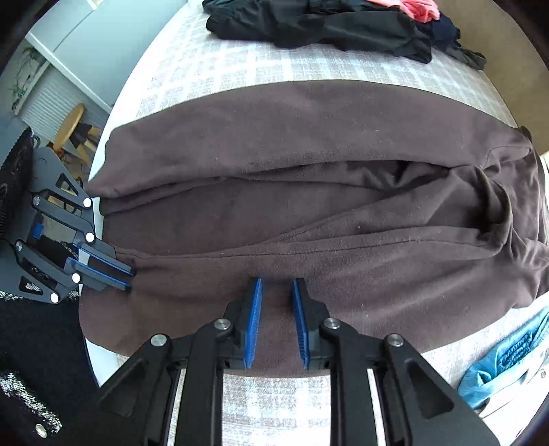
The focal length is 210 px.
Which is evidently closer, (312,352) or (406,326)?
(312,352)

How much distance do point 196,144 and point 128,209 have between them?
9.6 centimetres

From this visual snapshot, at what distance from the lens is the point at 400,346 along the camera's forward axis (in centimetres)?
6.0

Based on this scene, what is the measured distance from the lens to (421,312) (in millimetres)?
112

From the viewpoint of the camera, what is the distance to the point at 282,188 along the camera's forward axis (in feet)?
0.481

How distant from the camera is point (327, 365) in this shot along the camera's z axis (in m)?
0.066

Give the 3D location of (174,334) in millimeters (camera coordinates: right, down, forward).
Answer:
(-75, 79, 132)

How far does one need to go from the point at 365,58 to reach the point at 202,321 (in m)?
0.317

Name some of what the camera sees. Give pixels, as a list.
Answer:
- wooden stool (70, 125)

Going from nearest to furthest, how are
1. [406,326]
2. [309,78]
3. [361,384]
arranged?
[361,384] < [406,326] < [309,78]

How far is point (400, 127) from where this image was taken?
0.116 metres

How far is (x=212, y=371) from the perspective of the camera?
0.178 feet

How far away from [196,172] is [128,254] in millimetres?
98

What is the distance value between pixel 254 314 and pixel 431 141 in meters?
0.162

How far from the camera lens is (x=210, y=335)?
2.81 inches

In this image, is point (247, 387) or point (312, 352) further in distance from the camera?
point (247, 387)

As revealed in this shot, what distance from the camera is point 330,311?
12.1 cm

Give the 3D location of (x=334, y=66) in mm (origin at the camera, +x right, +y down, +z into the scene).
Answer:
(66, -180, 176)
